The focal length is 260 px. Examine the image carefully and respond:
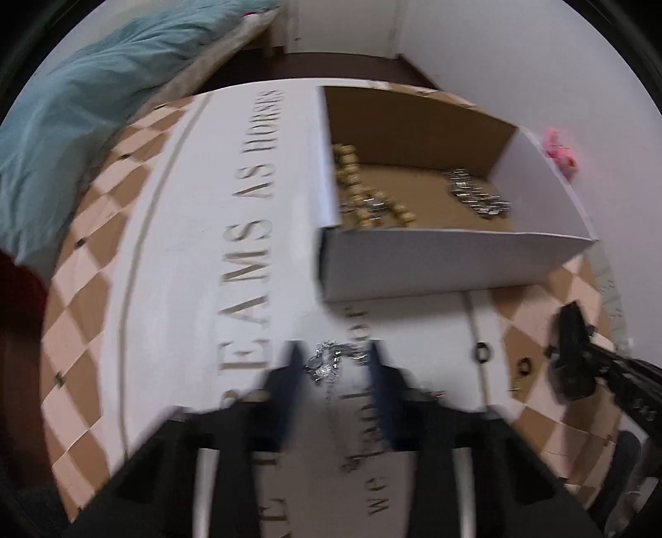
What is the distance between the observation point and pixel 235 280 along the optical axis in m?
0.140

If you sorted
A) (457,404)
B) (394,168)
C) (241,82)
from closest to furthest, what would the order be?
(457,404) → (394,168) → (241,82)

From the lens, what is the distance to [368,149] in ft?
0.566

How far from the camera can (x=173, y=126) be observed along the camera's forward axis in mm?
207

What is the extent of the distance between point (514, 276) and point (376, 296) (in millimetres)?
95

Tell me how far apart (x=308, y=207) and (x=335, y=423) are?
0.132m

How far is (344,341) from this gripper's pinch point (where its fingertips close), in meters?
0.007

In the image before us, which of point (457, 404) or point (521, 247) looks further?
point (457, 404)

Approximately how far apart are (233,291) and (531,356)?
201 mm

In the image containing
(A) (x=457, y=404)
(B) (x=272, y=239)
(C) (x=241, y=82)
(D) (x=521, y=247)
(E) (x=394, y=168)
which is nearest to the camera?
(D) (x=521, y=247)

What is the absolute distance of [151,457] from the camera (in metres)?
0.046

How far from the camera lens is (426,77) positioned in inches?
46.90

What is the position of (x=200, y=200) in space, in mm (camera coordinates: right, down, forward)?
(-97, -60, 162)

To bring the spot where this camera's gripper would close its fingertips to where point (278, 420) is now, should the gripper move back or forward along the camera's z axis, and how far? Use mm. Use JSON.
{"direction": "back", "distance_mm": 57}

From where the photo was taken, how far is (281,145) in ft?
0.631

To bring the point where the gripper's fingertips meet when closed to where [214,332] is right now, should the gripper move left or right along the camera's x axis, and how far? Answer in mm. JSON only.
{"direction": "left", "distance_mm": 64}

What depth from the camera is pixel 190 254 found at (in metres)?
0.144

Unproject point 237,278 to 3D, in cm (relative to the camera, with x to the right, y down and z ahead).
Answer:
(-5.5, -0.2, 14.0)

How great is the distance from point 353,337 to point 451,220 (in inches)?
4.49

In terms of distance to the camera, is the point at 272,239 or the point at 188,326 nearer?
the point at 188,326

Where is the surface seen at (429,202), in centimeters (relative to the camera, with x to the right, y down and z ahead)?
(7.3, -6.0, 17.5)

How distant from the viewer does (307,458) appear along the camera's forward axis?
0.340 feet

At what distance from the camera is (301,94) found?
9.40 inches

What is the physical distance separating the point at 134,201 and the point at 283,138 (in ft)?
0.469

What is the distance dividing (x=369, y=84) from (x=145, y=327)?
1.218 ft

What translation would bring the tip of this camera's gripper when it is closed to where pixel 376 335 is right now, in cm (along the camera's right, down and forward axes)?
(2.4, -0.6, 0.3)

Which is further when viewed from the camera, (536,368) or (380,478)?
(536,368)
